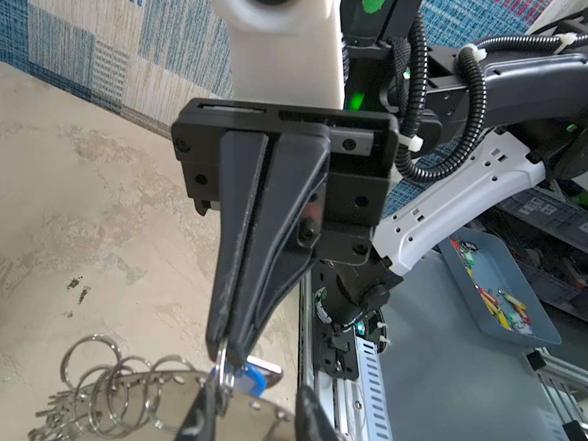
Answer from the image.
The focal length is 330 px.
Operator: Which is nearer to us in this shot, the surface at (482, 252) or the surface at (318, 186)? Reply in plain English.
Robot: The surface at (318, 186) is closer to the camera.
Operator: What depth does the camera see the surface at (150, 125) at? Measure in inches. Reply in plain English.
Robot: 27.4 in.
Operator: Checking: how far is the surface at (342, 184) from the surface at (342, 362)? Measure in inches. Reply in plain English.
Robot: Approximately 15.8 in.
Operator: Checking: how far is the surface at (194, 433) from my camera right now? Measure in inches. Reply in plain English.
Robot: About 2.9 in.
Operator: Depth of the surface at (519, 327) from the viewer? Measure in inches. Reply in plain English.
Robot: About 31.1 in.
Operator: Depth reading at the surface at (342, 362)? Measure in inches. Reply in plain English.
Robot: Close to 19.7 in.
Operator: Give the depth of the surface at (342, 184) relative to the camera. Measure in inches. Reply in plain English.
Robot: The camera is 6.3 in from the surface at (342, 184).
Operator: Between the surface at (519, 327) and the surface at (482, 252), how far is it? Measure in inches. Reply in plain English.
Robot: About 8.2 in apart.
